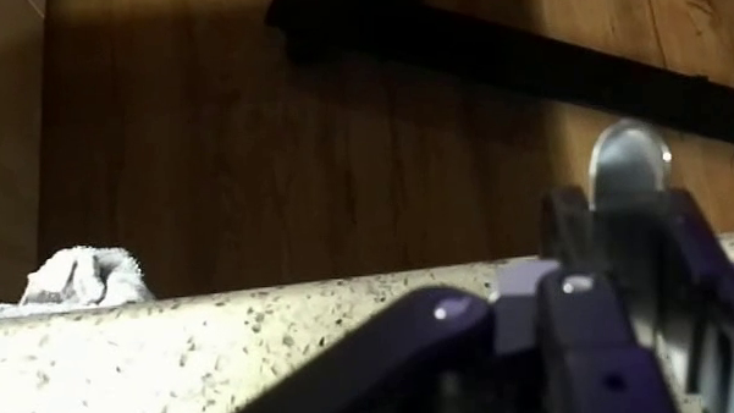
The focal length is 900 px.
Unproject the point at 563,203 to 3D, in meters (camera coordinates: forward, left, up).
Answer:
(0.160, -0.036, 0.001)

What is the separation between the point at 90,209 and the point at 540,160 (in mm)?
604

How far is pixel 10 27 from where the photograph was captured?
1130 mm

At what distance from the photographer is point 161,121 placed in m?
1.269

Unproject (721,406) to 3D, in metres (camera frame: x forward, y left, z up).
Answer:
(0.132, -0.054, -0.030)

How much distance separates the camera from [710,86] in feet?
3.784

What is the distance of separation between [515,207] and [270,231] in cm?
33.0

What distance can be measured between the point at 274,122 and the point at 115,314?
0.947 metres

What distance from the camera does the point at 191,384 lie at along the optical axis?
31.9cm

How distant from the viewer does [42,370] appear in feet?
1.065

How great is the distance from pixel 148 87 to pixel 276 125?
189 millimetres

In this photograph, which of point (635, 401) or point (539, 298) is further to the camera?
point (539, 298)

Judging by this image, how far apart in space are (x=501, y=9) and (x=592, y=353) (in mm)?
1244

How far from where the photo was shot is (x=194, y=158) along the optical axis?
1.250 meters

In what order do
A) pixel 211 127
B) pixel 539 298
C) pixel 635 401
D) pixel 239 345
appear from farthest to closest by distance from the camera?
pixel 211 127, pixel 239 345, pixel 539 298, pixel 635 401

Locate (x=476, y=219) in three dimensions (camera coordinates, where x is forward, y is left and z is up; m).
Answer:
(1.197, -0.149, -0.017)

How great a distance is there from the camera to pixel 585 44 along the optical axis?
1267 mm

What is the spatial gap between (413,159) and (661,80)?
35.3 cm

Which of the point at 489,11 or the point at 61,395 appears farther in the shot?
the point at 489,11

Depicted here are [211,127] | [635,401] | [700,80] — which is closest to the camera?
[635,401]

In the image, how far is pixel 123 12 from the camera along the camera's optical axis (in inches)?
52.22

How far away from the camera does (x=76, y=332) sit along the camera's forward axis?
12.92 inches

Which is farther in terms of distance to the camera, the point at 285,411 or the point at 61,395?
the point at 61,395
